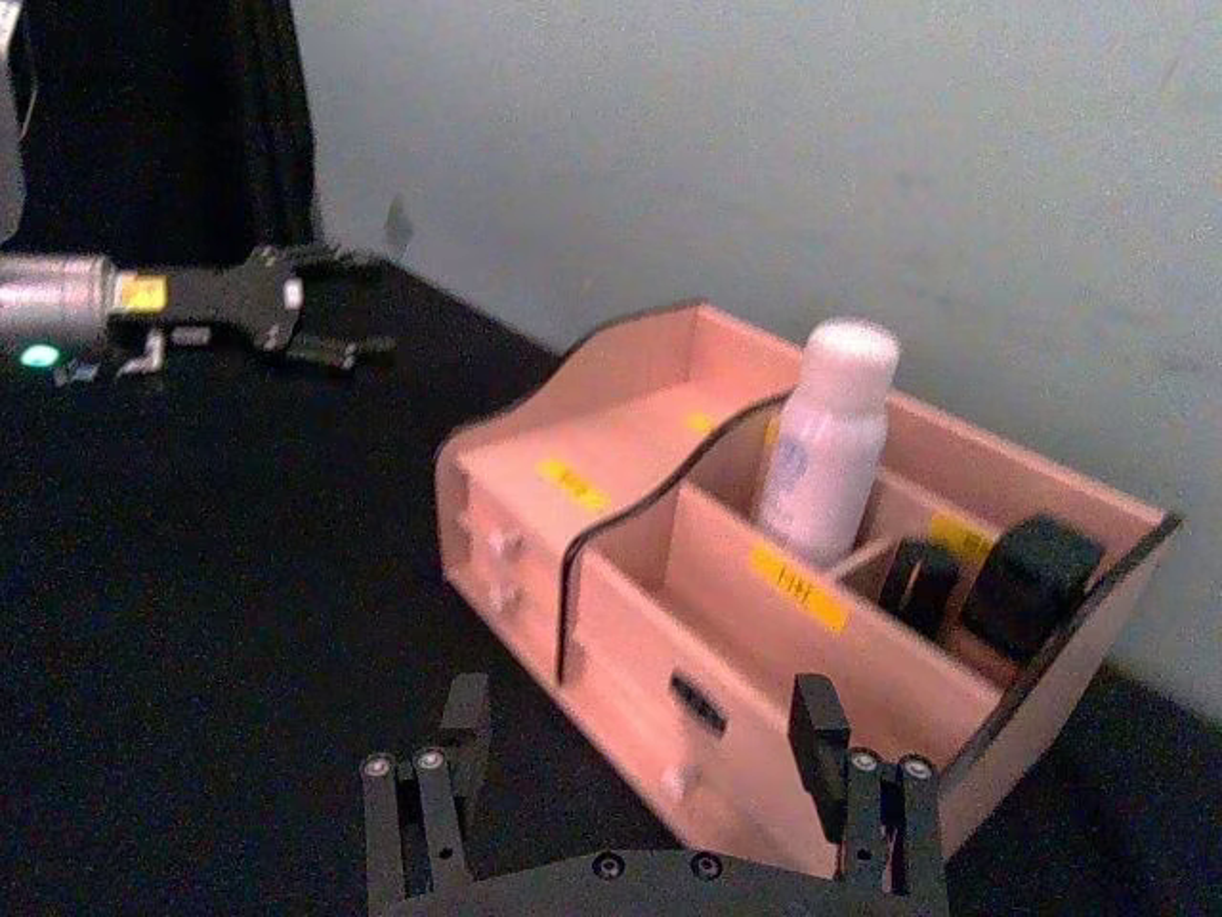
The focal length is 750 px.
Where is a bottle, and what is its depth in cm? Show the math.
Location: (833, 419)
Edge pixels: (796, 553), (864, 321)
Size in pixels = sqrt((864 - 796)**2 + (553 - 321)**2) = 242 px
Actual size ~ 10.1 cm
Depth = focal length * actual size / size in pixels = 750 * 10.1 / 242 = 31.3 cm
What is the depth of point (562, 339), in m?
0.72
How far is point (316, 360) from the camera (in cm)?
42.3
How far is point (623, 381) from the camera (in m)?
0.46
